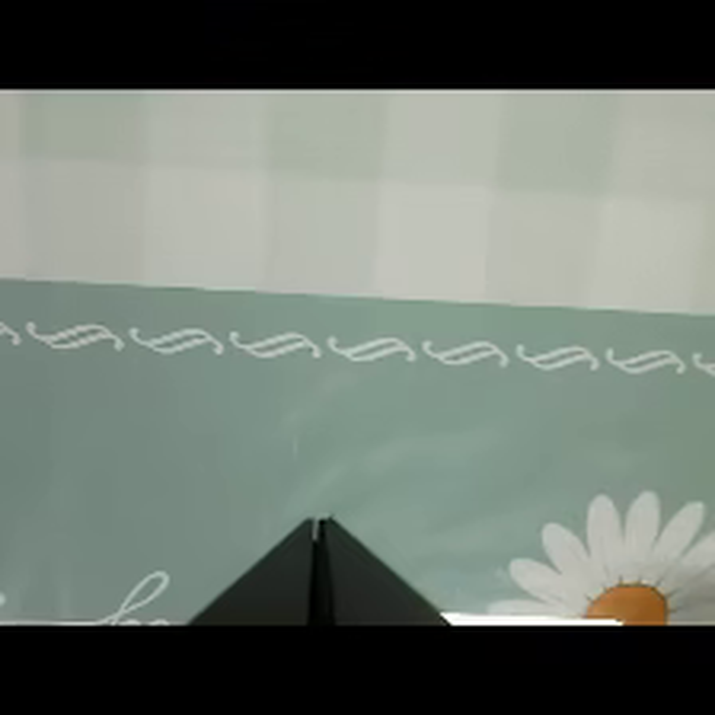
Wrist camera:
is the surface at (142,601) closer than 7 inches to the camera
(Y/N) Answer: N
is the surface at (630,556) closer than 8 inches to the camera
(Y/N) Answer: N
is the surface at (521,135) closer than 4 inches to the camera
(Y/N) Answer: N
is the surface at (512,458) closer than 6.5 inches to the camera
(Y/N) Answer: N
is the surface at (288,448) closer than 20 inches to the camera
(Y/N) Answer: Y
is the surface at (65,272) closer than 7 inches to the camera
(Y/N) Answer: N
